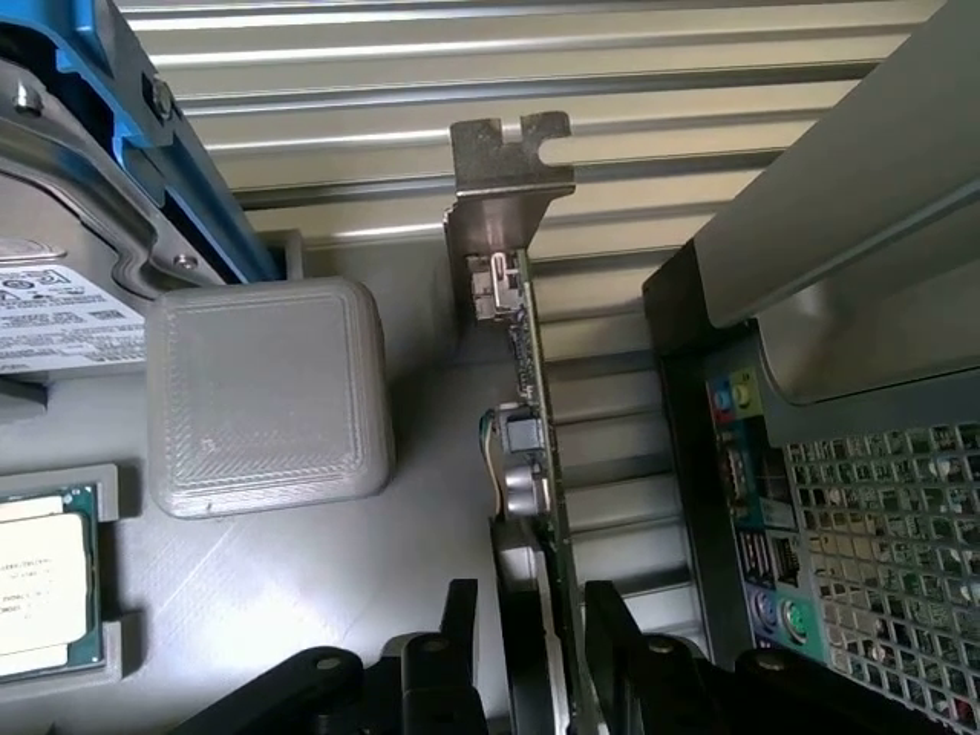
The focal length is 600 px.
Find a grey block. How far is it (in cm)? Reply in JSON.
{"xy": [267, 392], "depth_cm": 7.1}
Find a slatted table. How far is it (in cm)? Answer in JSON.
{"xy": [460, 77], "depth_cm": 24.7}
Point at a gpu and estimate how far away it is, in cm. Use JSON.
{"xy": [532, 369], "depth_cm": 13.3}
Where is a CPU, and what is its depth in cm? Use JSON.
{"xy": [48, 582], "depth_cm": 17.7}
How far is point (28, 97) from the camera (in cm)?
7.6
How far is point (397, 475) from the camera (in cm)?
20.9
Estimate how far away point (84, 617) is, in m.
0.177
